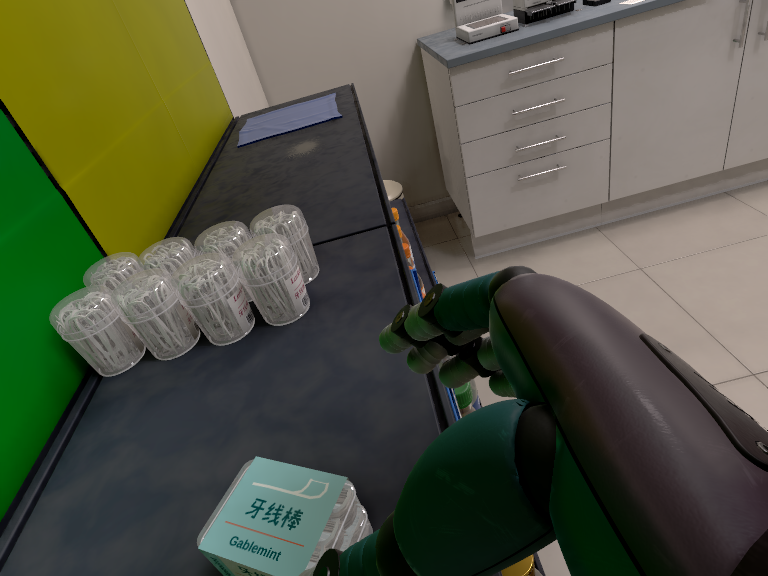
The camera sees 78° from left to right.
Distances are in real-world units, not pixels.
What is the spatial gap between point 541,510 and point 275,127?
1.16 m

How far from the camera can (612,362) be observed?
0.302 ft

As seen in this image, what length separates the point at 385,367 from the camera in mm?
401

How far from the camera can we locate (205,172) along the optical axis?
3.243 ft

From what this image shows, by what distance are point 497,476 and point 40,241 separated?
0.55 m

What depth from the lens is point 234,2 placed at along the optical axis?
2010 mm

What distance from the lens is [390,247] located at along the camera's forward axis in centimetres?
55.9

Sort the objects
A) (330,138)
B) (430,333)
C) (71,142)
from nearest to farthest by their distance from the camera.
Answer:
(430,333), (71,142), (330,138)

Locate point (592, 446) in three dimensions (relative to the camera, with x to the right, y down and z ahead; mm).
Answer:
(35, 27, 80)

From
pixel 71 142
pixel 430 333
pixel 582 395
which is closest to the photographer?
pixel 582 395

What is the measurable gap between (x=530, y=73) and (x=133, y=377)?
1.73 metres

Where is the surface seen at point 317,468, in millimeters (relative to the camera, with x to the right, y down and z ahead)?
(-47, 127, 337)

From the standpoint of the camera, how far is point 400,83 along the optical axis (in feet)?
7.42

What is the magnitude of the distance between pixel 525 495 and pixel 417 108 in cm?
243.1

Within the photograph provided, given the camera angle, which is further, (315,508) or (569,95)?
(569,95)

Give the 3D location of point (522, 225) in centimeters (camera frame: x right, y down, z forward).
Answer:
(63.1, -28.5, 217.3)

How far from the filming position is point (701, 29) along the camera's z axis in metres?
1.73

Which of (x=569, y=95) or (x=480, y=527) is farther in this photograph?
(x=569, y=95)

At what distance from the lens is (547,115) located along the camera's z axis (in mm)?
1838

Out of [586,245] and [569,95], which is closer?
[569,95]

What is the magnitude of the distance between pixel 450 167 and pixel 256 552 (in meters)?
2.16

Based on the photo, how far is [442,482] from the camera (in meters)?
0.10

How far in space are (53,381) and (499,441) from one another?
498 mm
